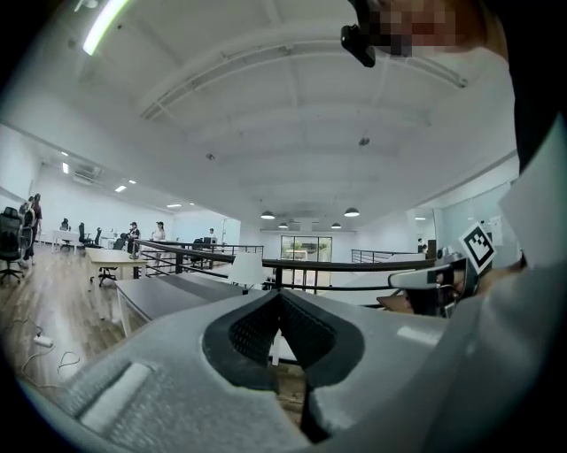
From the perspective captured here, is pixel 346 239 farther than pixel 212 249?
Yes

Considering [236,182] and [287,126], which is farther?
[236,182]

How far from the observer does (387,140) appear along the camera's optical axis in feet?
8.01

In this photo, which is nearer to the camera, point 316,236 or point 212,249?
point 212,249

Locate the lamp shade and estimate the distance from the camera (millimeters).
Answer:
[245, 268], 698 millimeters

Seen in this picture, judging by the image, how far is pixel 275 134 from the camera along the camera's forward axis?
2.81 meters

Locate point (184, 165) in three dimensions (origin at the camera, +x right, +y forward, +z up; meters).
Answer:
(-2.505, 2.825, 1.557)

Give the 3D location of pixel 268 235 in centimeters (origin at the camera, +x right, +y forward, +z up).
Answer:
(-83.3, 827.7, -65.6)

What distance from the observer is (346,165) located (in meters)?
3.74

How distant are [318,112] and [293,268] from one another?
2.87 meters

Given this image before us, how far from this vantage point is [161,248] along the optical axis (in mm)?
1557

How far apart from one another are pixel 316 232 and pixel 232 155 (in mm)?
6184

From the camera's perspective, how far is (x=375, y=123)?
2.11m

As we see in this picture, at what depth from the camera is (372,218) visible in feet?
18.77

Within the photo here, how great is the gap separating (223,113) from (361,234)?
794.8cm

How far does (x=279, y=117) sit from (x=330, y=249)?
7.28 meters

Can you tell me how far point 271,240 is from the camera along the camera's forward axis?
8225mm

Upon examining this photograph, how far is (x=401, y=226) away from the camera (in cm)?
366.2
